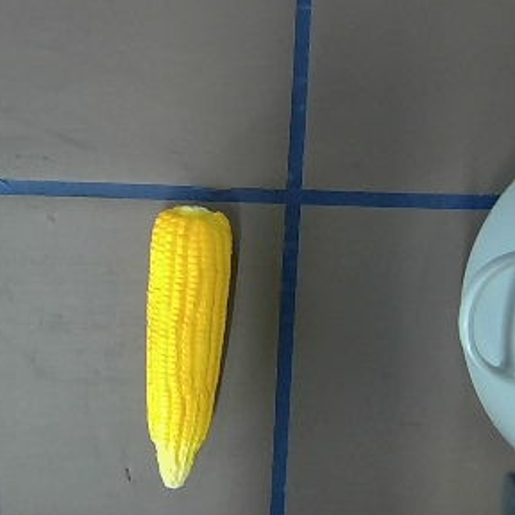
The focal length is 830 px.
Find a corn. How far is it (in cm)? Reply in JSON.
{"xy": [192, 245], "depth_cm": 49.9}
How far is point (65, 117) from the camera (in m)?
0.535
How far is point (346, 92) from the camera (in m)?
0.534
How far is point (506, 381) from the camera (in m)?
0.428
